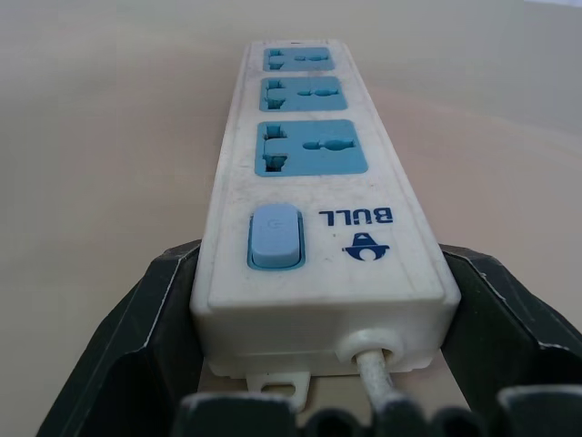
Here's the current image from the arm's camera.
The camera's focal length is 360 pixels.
Operator: Please report the distance between the lens and the blue switch. (in m) Answer in JSON.
Robot: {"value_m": 0.077}
